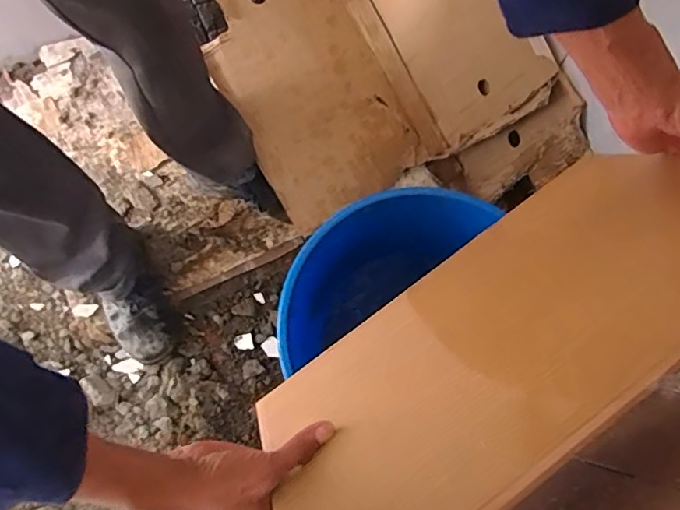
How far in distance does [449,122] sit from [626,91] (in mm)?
616

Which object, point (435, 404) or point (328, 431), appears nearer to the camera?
point (435, 404)

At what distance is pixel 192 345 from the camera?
94.2cm

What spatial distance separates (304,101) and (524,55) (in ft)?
1.26

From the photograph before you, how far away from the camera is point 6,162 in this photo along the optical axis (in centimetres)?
63.5

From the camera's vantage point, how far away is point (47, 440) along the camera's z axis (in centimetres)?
29.5

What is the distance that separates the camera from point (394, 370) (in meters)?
0.43

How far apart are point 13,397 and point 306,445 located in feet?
0.64

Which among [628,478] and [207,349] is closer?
[628,478]

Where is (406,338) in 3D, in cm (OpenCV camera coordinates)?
(6.0, 7.4, 46.2)

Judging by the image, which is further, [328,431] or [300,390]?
[300,390]

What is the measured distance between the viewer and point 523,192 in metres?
0.87

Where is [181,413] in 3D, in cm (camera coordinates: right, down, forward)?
(-26.6, 26.9, 90.5)

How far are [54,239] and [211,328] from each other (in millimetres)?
300

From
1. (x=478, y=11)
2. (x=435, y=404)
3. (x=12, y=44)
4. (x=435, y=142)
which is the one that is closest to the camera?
(x=435, y=404)

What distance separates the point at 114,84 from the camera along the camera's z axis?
3.587ft

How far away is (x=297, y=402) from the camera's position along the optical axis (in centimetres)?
48.8

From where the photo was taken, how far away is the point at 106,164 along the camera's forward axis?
105.5 cm

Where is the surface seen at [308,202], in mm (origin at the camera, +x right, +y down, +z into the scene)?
(-54, -92, 945)

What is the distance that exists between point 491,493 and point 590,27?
0.30 m

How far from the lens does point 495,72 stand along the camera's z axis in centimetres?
83.1

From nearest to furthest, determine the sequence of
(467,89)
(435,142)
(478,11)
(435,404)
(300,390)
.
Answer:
(435,404) → (300,390) → (478,11) → (467,89) → (435,142)

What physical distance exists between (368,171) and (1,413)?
0.77 m
